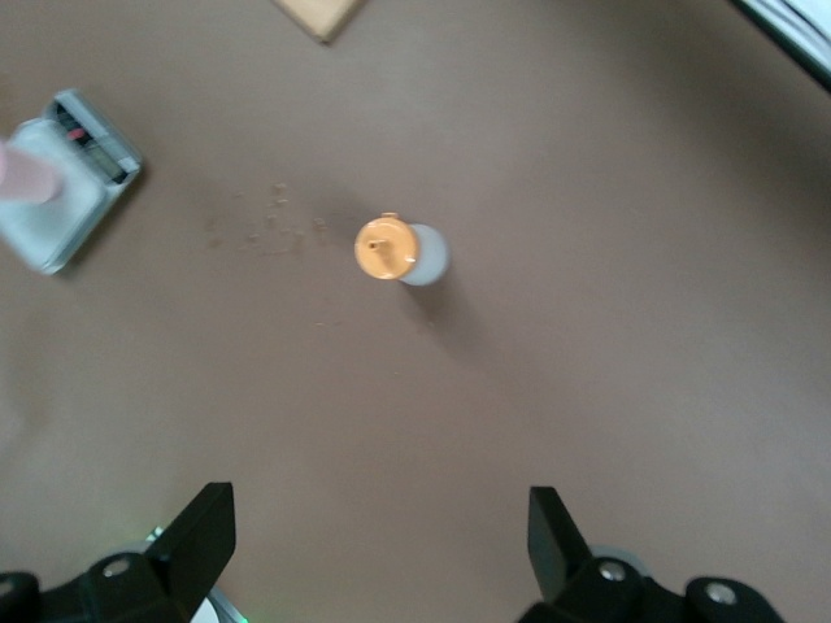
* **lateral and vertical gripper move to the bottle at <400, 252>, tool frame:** 3 mm left / 81 mm up
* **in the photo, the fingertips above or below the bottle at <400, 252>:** below
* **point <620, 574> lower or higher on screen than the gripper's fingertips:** lower
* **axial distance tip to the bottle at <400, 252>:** 287 mm
